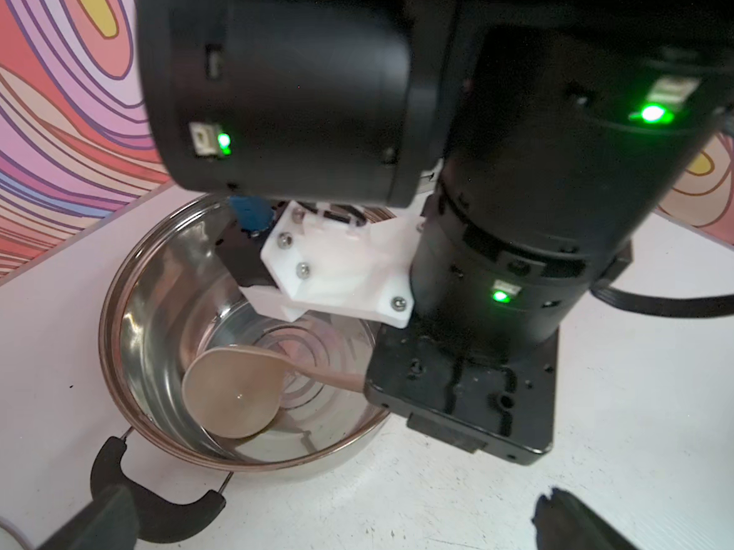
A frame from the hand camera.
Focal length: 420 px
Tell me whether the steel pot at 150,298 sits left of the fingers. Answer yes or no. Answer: Yes
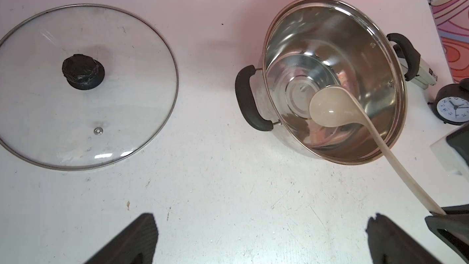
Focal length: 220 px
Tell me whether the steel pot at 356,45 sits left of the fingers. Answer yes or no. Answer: No
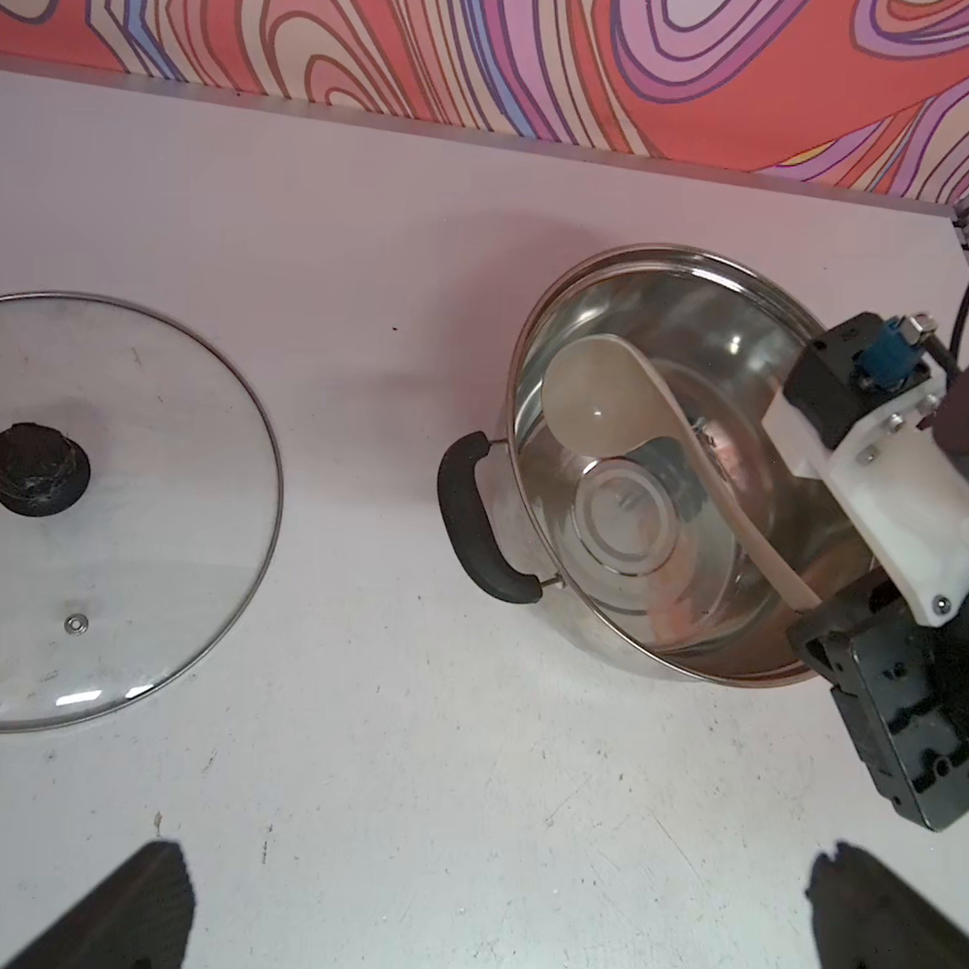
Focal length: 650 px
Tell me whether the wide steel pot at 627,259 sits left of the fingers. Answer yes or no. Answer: No
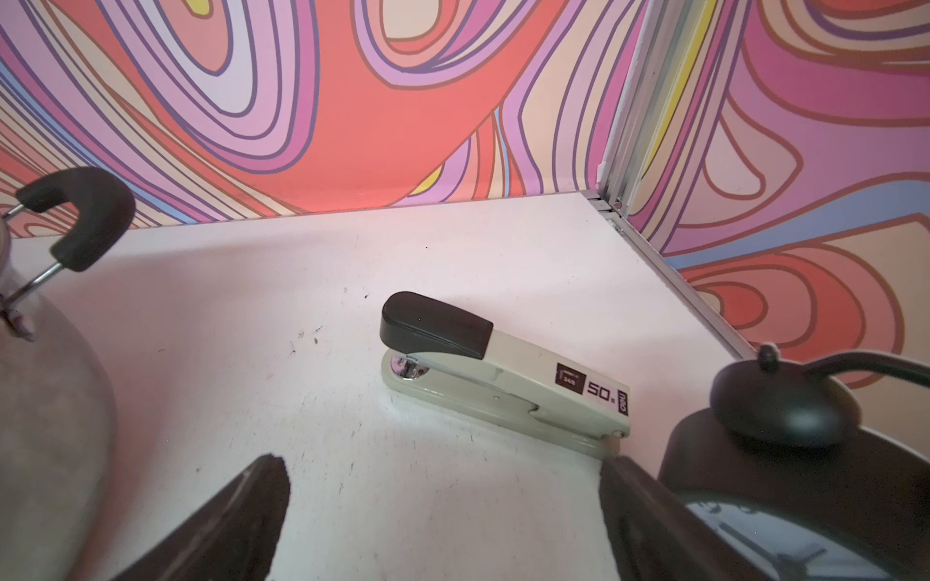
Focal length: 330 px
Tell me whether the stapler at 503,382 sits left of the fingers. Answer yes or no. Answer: No
